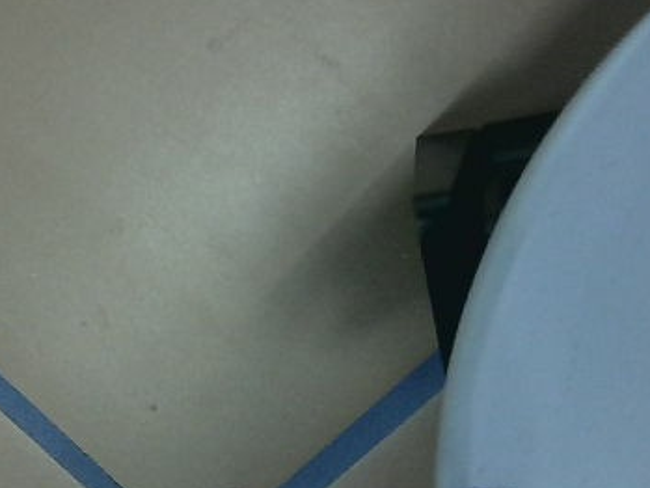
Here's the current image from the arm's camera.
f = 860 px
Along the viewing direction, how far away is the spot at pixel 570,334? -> Close to 0.18 metres.
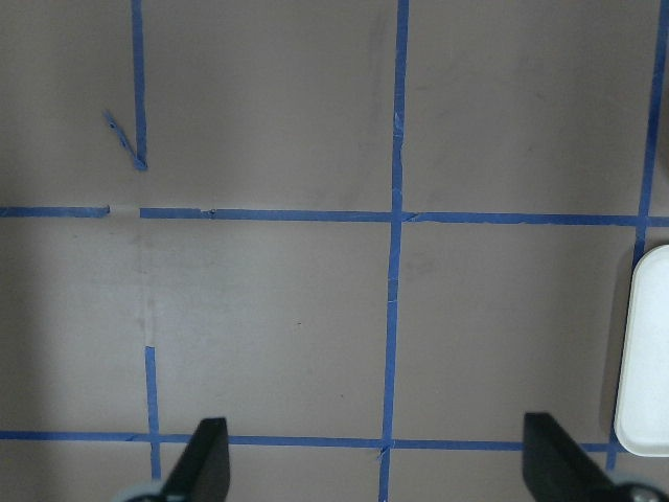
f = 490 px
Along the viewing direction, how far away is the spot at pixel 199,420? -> Close to 0.51 metres.
